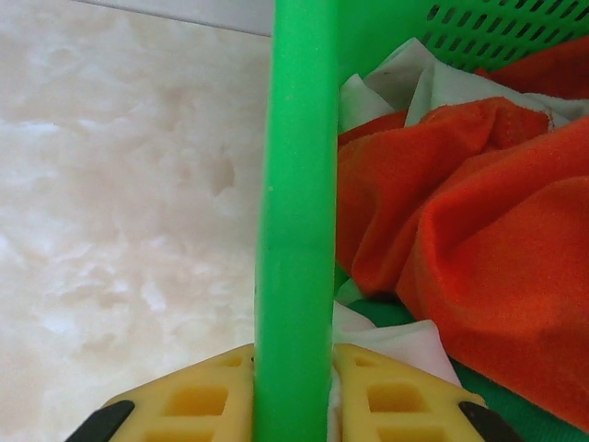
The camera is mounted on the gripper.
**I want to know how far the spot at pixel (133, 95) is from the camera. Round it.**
17 centimetres

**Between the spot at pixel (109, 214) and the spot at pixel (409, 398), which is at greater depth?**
The spot at pixel (109, 214)

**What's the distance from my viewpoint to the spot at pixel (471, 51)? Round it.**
18 centimetres

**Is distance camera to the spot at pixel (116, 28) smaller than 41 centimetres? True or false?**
True

